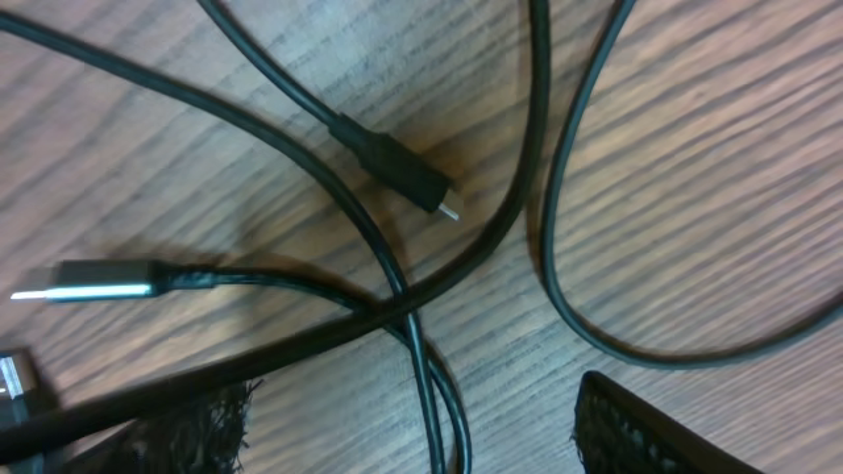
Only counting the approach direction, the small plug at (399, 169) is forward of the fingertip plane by 4.0 cm.
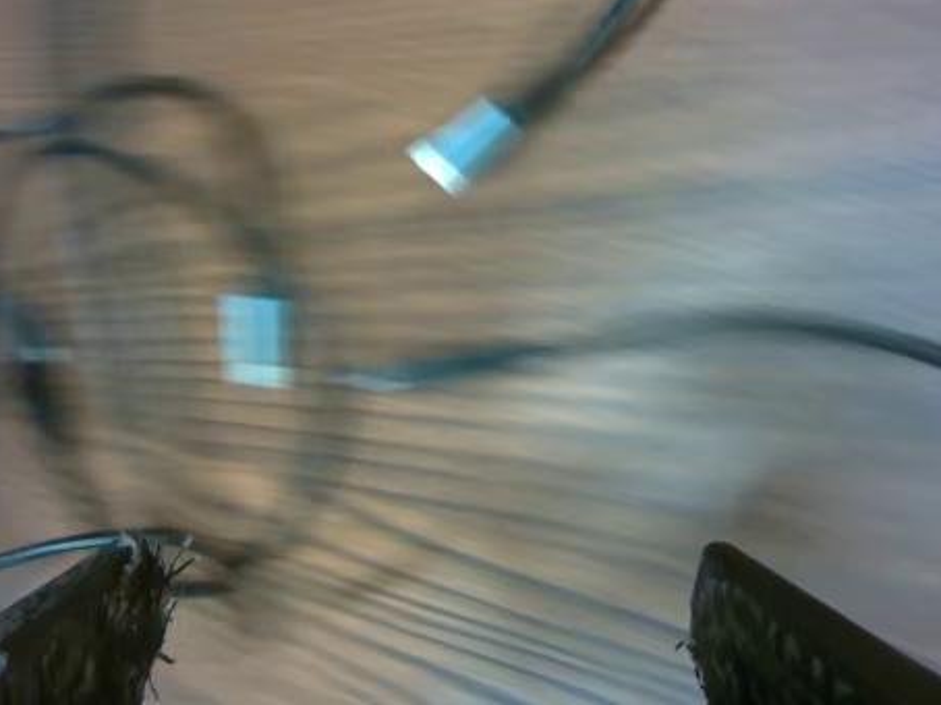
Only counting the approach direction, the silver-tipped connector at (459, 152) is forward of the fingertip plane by 11.9 cm.
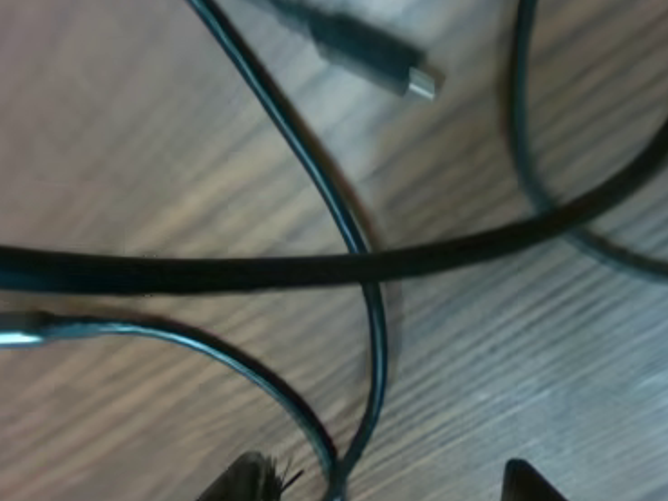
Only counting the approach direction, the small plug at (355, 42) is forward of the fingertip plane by 8.3 cm.
